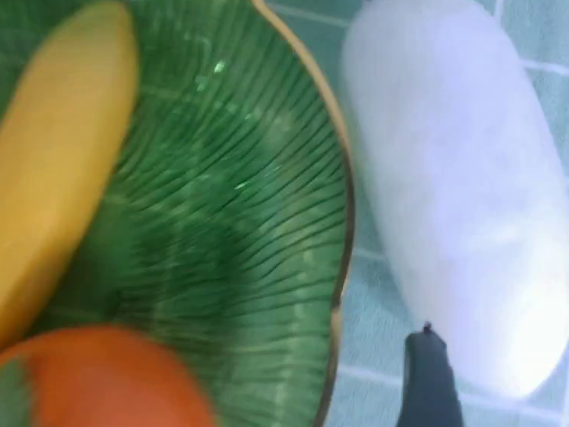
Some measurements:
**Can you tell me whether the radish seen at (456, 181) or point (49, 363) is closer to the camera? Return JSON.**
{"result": "point (49, 363)"}

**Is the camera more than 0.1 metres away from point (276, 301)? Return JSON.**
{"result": true}

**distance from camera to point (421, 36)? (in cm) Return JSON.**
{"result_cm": 20.9}

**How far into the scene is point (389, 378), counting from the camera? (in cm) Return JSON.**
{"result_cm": 24.3}

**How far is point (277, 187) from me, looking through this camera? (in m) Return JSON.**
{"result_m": 0.238}

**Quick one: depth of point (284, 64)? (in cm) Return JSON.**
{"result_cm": 21.8}

